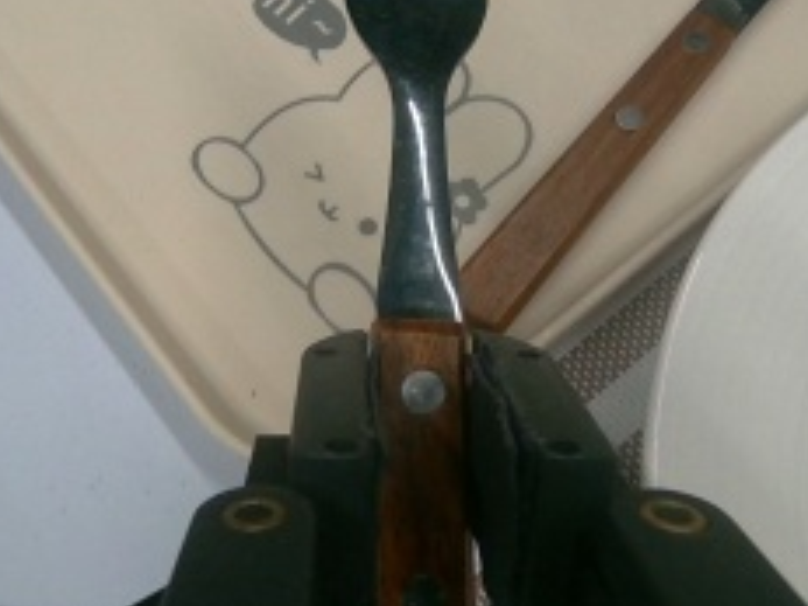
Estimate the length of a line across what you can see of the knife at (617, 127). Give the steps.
Actual size ~ 1.4 cm
Endpoints: (600, 113), (649, 152)
Size in the image = sqrt((649 - 600)**2 + (152 - 113)**2) = 63 px
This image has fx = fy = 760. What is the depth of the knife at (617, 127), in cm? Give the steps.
Distance = focal length * actual size / size in the image = 760 * 1.4 / 63 = 16.9 cm
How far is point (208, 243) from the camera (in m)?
0.184
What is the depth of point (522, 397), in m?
0.083
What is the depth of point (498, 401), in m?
0.085
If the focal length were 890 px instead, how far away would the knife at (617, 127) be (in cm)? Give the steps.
Distance = focal length * actual size / size in the image = 890 * 1.4 / 63 = 19.8 cm
